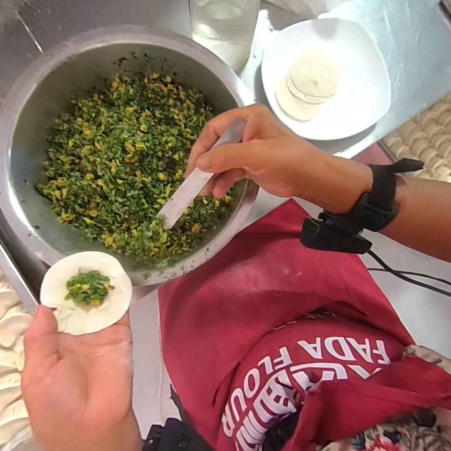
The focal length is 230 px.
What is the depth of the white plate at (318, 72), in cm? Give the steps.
Edges: (261, 79), (389, 79)
True size: about 19.0 cm
Size in pixels = 389 - 261 = 128 px
Depth = focal length * true size / size in pixels = 230 * 19.0 / 128 = 34.1 cm
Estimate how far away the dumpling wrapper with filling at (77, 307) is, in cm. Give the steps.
Edges: (40, 293), (132, 293)
True size: about 8.4 cm
Size in pixels = 132 - 40 = 92 px
Depth = focal length * true size / size in pixels = 230 * 8.4 / 92 = 21.0 cm
